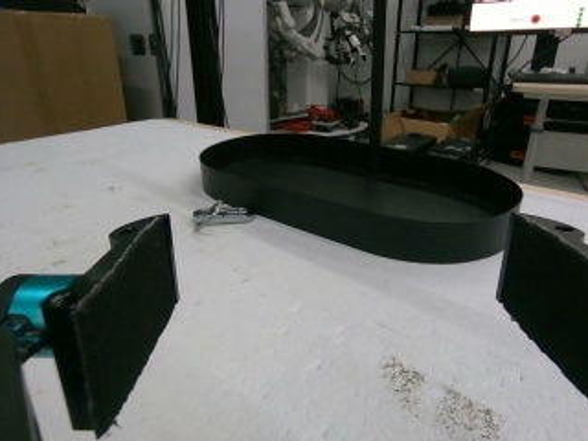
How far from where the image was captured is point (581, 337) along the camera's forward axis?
73mm

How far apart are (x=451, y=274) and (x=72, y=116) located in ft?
6.429

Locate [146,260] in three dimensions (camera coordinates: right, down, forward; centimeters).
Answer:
(-3.0, 0.8, 8.1)

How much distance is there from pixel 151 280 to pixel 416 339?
0.142m

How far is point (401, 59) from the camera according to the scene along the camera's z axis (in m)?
2.935

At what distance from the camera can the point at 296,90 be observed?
10.391 feet

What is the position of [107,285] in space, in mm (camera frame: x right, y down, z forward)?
(-31, 11, 66)

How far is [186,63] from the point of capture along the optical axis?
168.7 cm

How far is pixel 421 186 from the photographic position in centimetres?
38.0

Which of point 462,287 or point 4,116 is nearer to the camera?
point 462,287

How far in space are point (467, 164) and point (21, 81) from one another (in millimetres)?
1852

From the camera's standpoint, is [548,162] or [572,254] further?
[548,162]

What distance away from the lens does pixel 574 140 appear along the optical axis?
156.7cm

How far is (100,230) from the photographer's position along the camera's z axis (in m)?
0.307

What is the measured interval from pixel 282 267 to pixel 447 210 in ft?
0.520

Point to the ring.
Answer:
(219, 215)

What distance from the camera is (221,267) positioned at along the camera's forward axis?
0.255 m

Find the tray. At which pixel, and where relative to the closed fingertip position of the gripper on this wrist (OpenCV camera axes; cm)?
(366, 197), offset (5.6, -2.7, 24.6)

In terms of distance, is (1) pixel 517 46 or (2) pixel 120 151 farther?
(1) pixel 517 46
